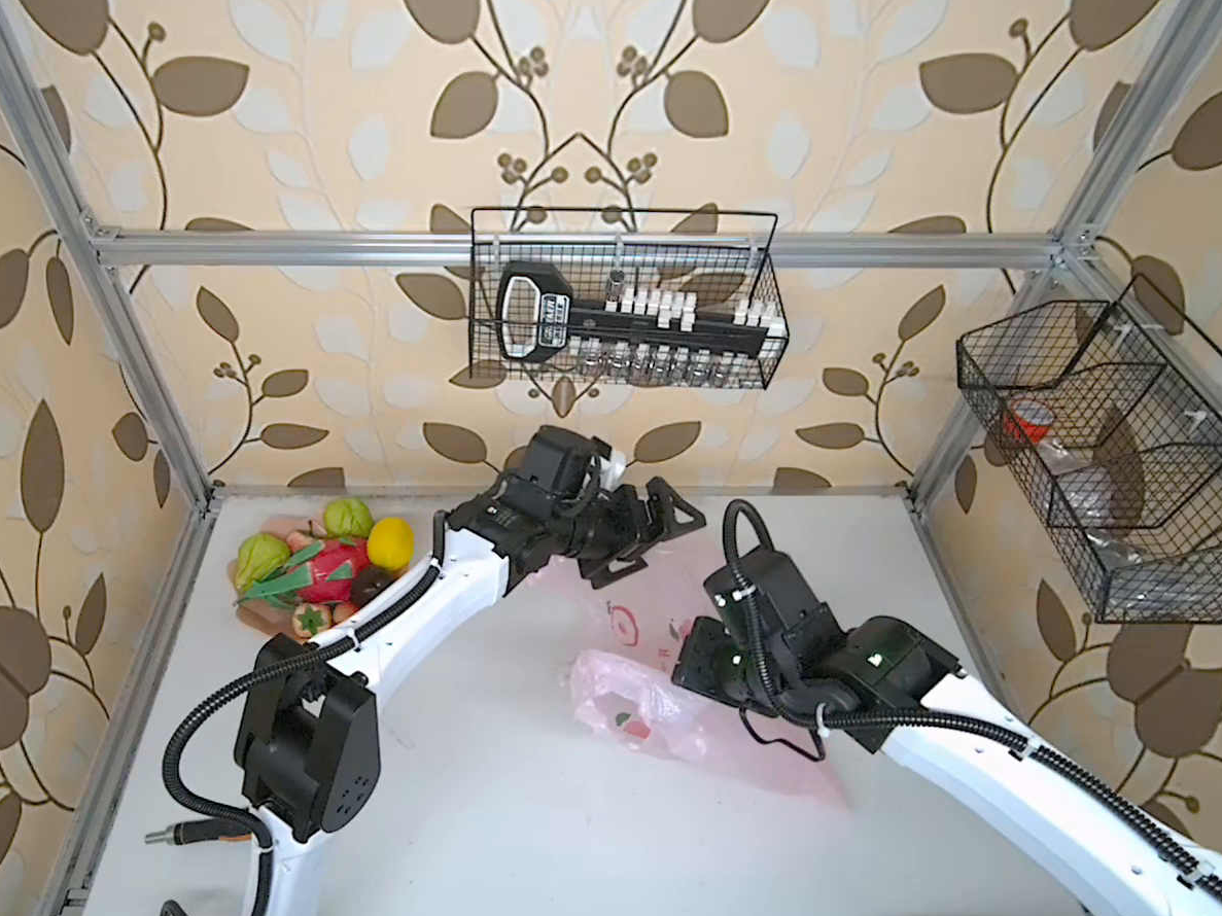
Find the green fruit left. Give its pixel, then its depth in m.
(259, 553), 1.039 m
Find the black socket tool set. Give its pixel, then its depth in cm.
(643, 329), 84.5 cm
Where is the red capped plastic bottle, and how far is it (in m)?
(1033, 425), 0.820 m
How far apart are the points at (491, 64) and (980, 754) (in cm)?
78.9
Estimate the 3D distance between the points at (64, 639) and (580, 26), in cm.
90.0
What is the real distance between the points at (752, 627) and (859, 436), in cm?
75.7
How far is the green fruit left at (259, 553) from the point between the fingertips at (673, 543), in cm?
56.2
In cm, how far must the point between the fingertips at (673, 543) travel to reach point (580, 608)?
19.8
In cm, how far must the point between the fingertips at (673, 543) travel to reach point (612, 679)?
20.7
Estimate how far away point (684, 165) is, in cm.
86.6
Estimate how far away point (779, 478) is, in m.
1.237
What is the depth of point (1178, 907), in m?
0.402
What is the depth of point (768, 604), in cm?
54.9
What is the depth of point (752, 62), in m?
0.789
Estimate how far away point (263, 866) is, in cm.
57.4
